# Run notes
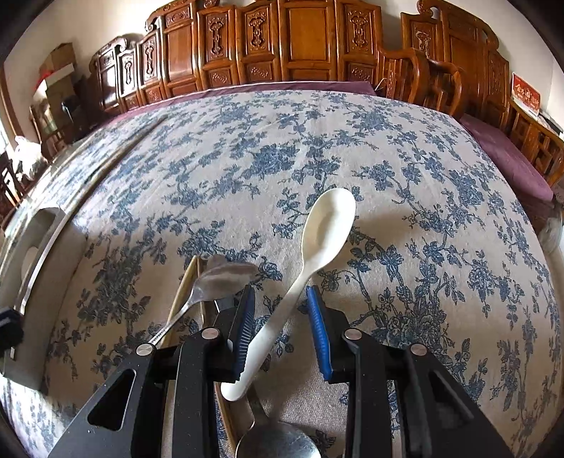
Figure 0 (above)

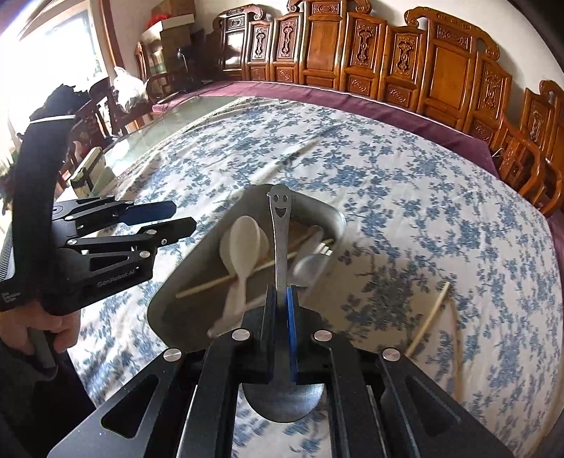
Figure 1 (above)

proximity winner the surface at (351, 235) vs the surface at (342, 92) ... The surface at (351, 235).
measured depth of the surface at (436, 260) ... 23.7 centimeters.
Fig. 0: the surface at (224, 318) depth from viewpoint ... 8.6 centimeters.
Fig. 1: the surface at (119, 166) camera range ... 47.5 centimeters.
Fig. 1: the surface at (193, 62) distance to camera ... 122.9 centimeters.
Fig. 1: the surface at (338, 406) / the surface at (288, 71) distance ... 148.8 centimeters.
